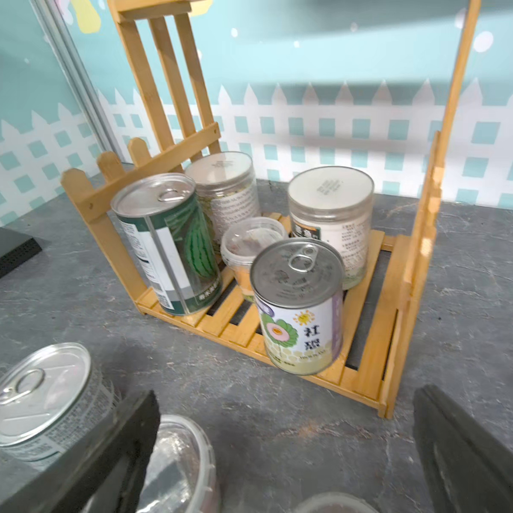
Q1. Would a 60 mm advance of the TCP along its approach vector fall short of the labelled can? Yes or no?
A1. Yes.

Q2. For alignment with the labelled can, what lateral step should the arm take? Roughly is fine. Use a full sentence.
A2. Measured sideways from the fingers, the position of the labelled can is 8 mm to the right.

